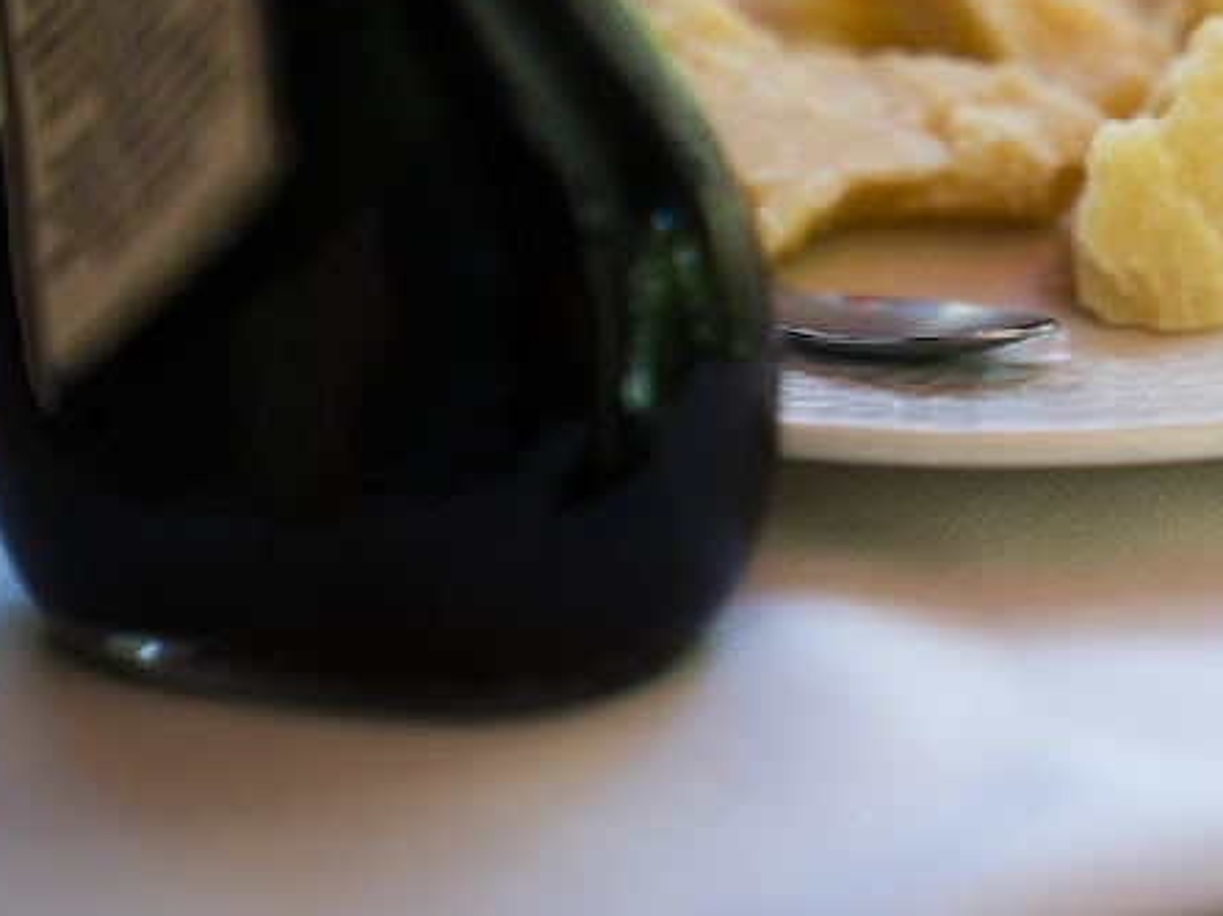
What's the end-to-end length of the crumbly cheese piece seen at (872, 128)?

~6.2 centimetres.

